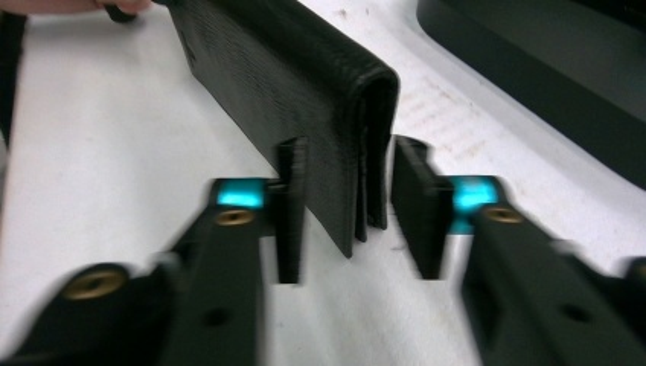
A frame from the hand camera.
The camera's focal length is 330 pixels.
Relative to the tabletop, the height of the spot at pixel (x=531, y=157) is 0.000 m.
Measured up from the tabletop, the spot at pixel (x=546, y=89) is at 0.018 m.
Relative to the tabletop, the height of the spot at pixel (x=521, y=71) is 0.018 m.
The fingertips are 0.045 m off the tabletop.
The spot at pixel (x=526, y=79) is 0.016 m above the tabletop.
